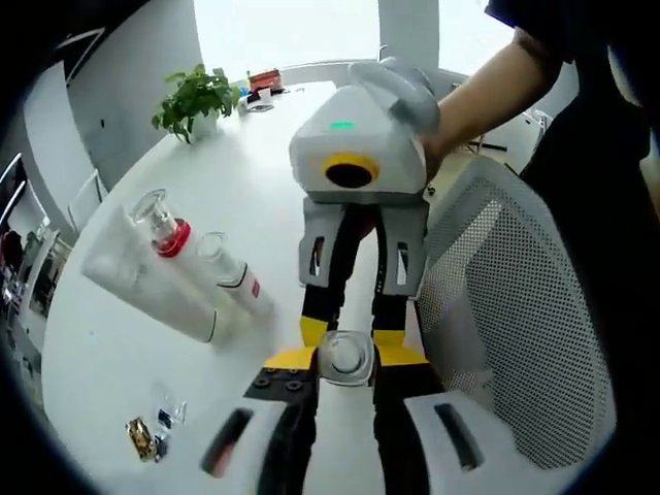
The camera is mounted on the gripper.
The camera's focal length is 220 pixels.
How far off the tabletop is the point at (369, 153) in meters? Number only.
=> 0.192
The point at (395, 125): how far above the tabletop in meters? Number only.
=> 0.203
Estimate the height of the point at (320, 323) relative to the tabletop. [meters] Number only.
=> 0.094
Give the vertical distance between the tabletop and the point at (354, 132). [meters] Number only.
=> 0.201
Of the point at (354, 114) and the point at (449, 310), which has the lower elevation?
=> point at (449, 310)
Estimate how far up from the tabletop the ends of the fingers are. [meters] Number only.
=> 0.108
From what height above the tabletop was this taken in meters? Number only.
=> 0.236
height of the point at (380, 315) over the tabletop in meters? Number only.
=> 0.105
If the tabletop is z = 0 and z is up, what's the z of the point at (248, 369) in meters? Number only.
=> 0.000
